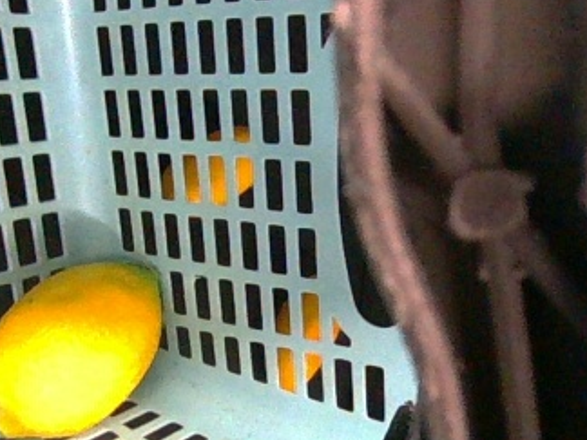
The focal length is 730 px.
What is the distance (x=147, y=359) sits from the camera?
338 mm

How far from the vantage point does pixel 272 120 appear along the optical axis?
0.937 ft

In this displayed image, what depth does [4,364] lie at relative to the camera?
0.303 metres

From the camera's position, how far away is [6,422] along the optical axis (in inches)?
12.56

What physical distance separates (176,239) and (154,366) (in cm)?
6.9

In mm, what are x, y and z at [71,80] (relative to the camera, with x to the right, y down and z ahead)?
(-100, -63, 346)

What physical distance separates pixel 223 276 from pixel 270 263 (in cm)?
2.8

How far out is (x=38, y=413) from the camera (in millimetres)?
308

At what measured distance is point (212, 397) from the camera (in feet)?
1.096

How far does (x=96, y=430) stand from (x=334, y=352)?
4.72 inches

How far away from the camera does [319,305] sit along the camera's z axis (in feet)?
0.948

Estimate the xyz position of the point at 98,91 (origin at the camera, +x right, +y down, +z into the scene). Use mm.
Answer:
(-86, -57, 341)

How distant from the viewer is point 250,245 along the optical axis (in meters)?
0.307

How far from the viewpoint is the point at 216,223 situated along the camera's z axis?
31.6 cm

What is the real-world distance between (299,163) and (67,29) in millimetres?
134

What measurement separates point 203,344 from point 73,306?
6.0cm

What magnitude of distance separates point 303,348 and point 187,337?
2.84 inches

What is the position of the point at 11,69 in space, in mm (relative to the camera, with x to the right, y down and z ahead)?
(-119, -63, 328)
